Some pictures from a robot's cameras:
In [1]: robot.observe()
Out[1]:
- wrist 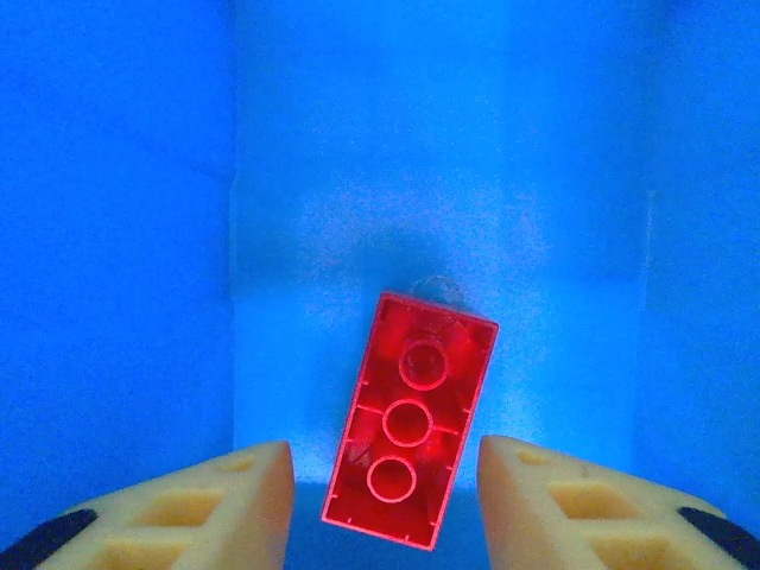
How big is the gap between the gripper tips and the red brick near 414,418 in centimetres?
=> around 3.2 centimetres
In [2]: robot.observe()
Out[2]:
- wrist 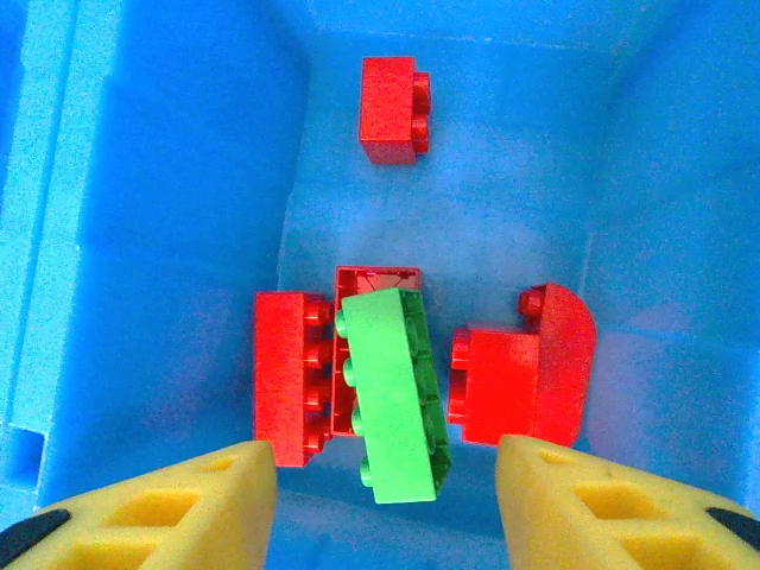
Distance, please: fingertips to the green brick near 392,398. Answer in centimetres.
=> around 4.6 centimetres
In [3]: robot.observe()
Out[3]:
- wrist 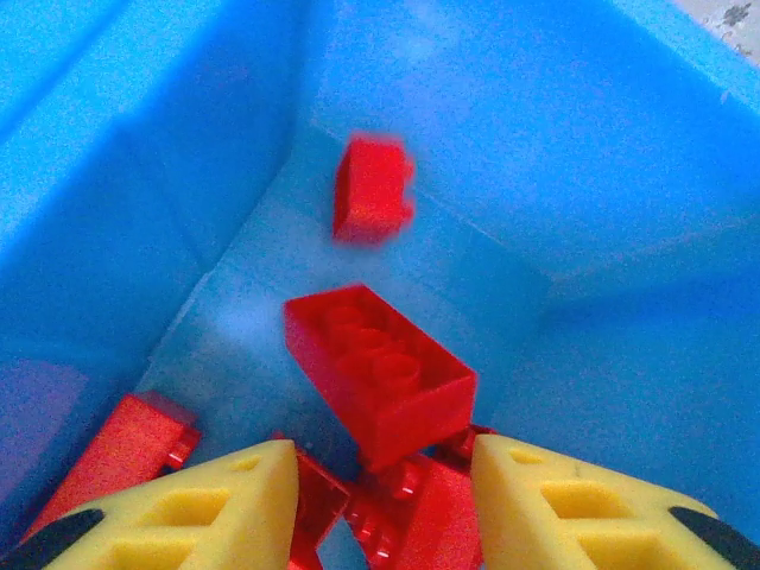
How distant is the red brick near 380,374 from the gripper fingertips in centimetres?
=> around 1.9 centimetres
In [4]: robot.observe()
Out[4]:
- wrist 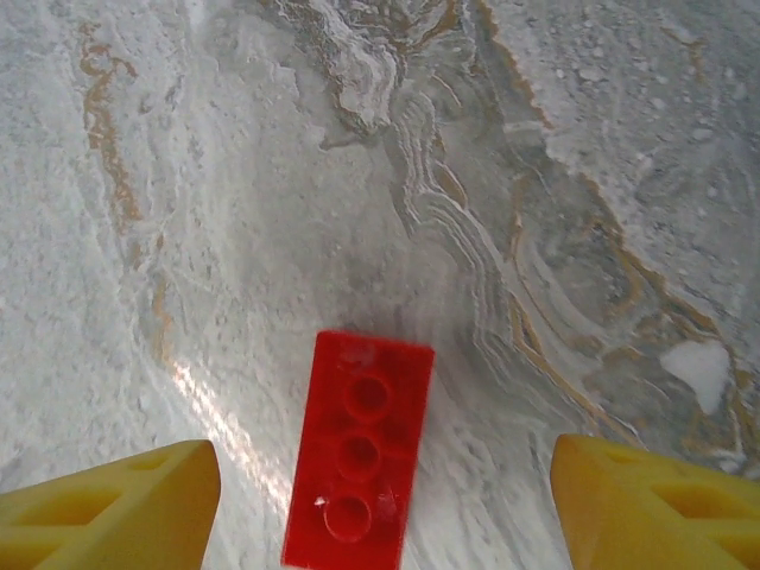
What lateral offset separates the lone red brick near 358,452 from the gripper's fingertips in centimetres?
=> left by 0.7 centimetres
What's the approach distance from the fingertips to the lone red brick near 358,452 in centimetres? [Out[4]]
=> around 2.4 centimetres
